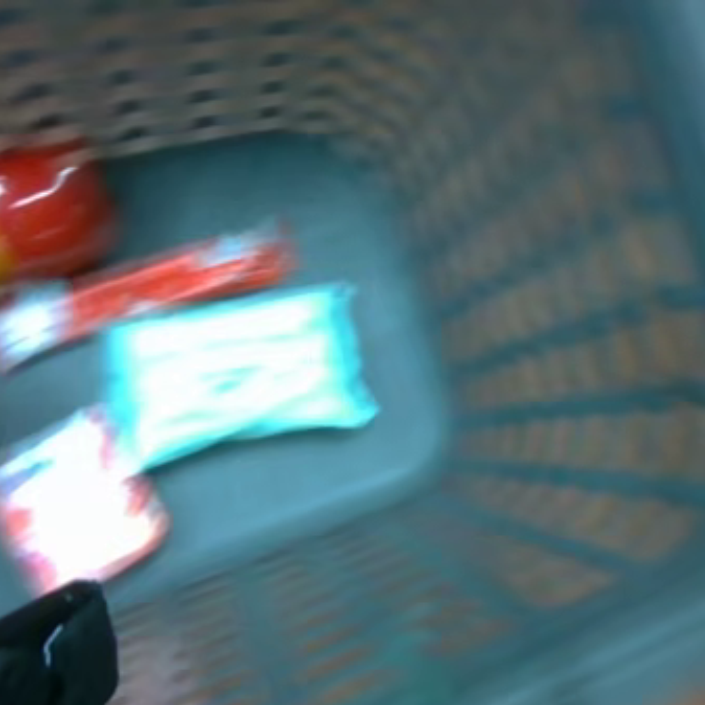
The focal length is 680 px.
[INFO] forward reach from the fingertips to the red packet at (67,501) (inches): 7.9
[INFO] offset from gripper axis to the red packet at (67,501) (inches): left 7.2; down 5.0
